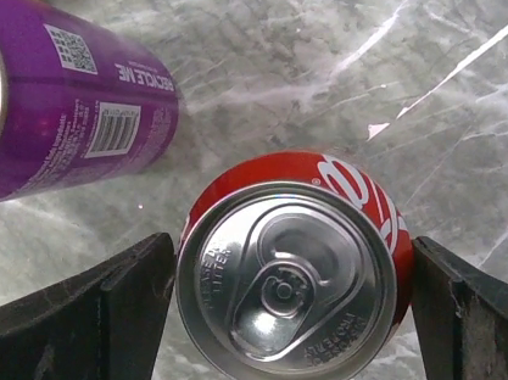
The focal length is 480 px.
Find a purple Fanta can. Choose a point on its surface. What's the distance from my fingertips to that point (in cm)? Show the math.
Where the fingertips would meet: pixel (298, 239), depth ≈ 14.9 cm
Purple Fanta can: pixel (33, 100), depth ≈ 12.5 cm
Ahead = object depth − fingertip depth = 12.5 − 14.9 = -2.4 cm
Right of the fingertips ≈ -6.9 cm
Down from the fingertips ≈ -3.9 cm
Straight-line distance = √(ahead² + right² + down²) = √((-2.4)² + (-6.9)² + (-3.9)²) = 8.3 cm
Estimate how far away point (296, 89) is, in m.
0.224
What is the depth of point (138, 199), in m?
0.237
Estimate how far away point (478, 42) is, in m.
0.214
